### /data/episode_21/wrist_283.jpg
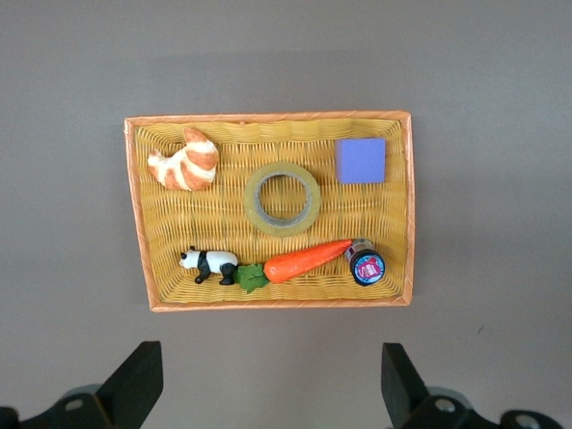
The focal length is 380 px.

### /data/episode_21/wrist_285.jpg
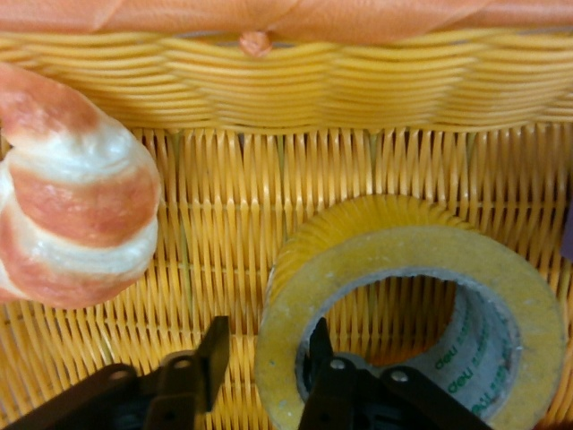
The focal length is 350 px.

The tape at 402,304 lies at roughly 17.5 cm from the camera.
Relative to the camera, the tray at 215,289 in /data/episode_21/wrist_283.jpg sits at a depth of 58.6 cm.
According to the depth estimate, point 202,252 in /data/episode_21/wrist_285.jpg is 17.1 cm from the camera.
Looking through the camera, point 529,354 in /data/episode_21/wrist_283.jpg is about 63.9 cm away.
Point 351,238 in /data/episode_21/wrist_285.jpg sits 11.7 cm from the camera.
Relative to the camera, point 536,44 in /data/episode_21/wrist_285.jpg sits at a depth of 9.8 cm.
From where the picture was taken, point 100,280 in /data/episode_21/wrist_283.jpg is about 62.5 cm away.
